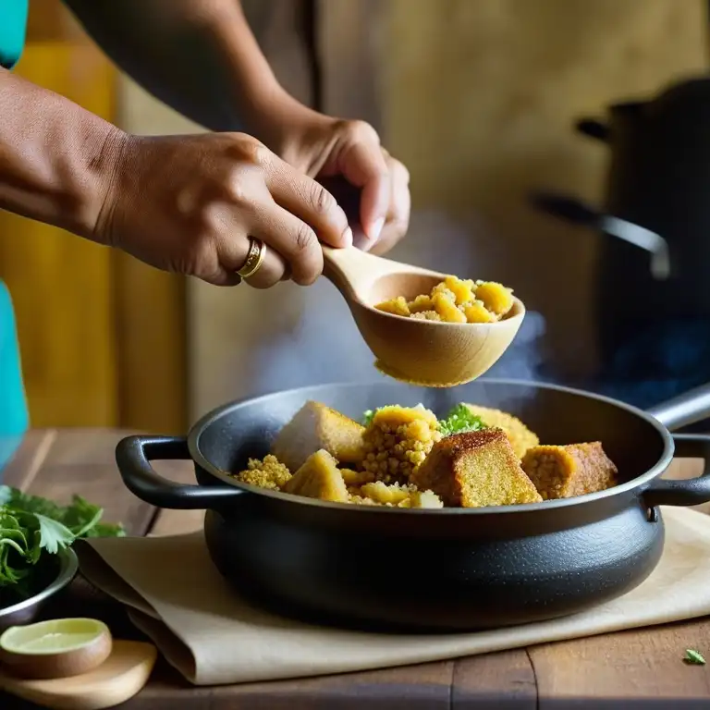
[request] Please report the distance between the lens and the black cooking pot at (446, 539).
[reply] 90.9 cm
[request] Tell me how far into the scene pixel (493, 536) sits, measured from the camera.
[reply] 91.3 cm
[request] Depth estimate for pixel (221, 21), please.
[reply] 123.8 cm
